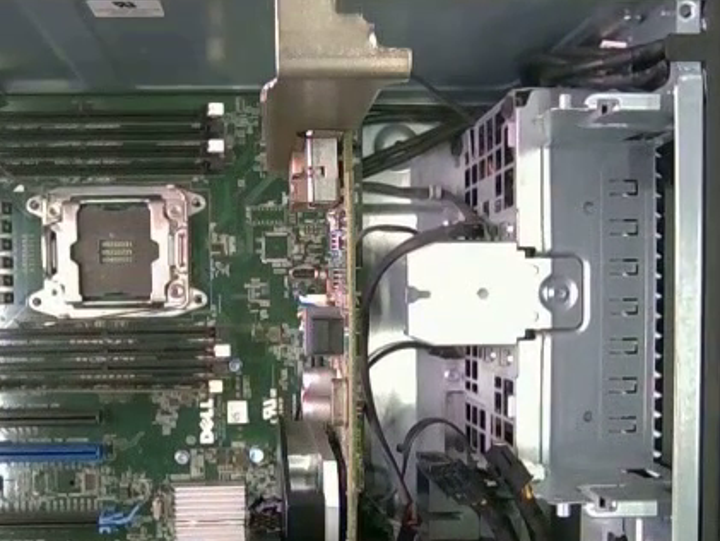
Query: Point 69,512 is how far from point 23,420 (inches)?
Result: About 2.4 inches, straight-line.
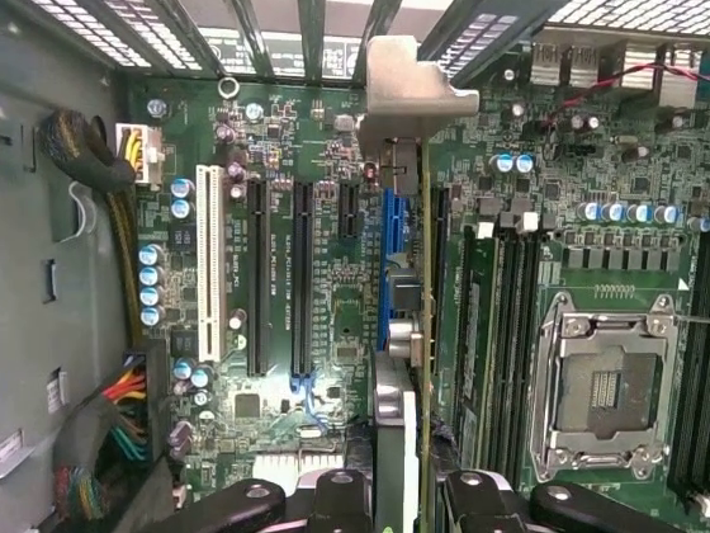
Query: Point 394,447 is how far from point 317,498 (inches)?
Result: About 1.2 inches, straight-line.
